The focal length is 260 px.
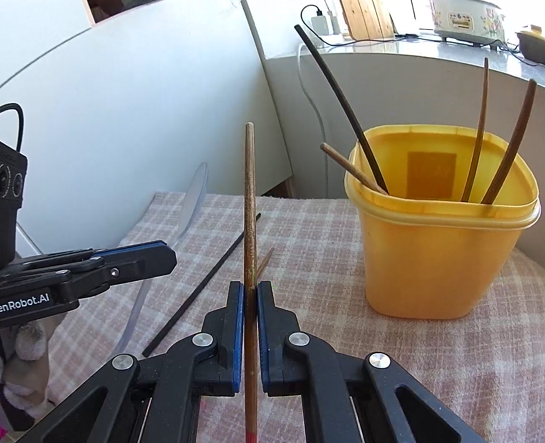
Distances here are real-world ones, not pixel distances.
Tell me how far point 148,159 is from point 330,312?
0.42m

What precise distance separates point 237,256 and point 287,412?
19.7cm

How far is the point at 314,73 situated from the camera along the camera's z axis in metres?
0.41

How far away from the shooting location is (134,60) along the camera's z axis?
34.5 centimetres

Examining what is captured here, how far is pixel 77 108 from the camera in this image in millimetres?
319

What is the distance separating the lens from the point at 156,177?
0.47 meters

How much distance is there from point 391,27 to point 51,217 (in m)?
1.11

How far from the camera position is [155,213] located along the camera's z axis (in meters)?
0.45

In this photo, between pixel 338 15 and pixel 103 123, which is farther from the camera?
pixel 338 15

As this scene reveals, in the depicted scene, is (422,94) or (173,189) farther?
(173,189)

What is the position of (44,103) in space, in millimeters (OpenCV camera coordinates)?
(-375, -202, 273)

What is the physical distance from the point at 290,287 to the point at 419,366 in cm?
15.5

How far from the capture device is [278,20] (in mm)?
459

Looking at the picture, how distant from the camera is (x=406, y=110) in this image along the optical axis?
32.0 cm

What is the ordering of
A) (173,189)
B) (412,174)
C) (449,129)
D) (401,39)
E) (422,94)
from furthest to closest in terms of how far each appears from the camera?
(401,39) > (173,189) > (422,94) > (412,174) > (449,129)

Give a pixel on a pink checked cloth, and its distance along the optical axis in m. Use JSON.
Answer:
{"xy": [423, 363], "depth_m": 0.168}

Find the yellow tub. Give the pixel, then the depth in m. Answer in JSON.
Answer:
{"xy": [438, 245], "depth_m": 0.130}

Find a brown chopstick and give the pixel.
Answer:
(249,203)

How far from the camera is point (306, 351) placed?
6.9 centimetres

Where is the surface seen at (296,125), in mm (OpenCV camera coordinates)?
(57, -212, 549)
